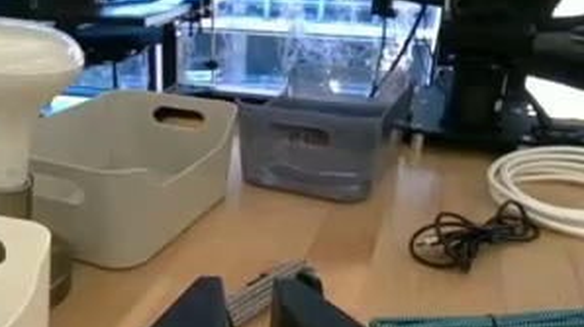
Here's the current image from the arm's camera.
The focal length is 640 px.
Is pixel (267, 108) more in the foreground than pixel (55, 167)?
nope

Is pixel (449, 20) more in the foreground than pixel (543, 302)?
nope

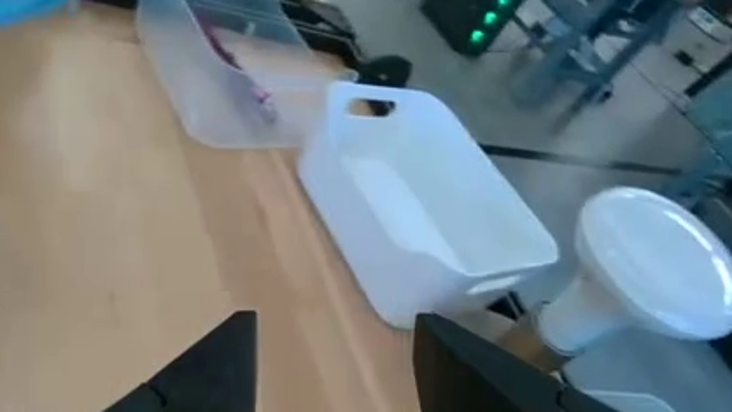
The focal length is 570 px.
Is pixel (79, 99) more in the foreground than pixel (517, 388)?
nope

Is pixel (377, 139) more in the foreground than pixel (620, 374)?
yep

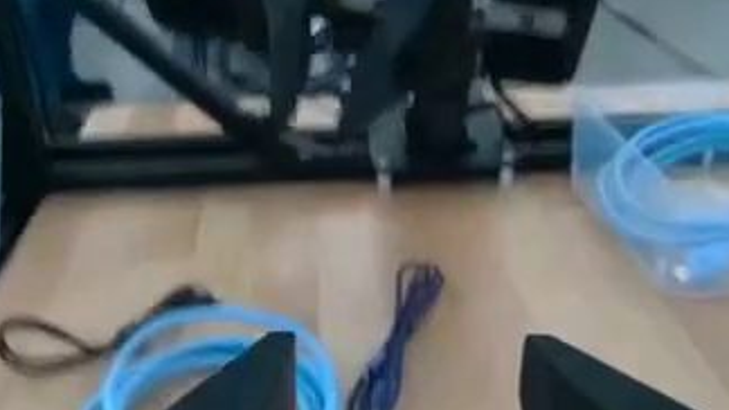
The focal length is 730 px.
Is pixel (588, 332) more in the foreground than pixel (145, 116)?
yep

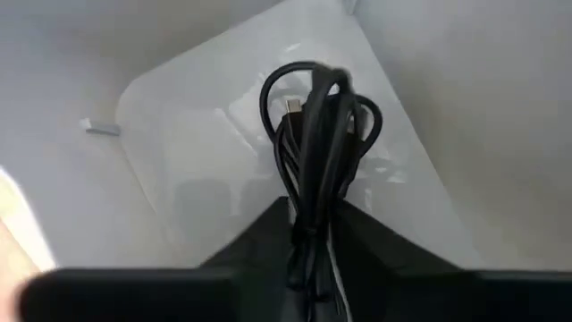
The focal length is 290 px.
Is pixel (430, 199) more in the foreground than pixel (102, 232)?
nope

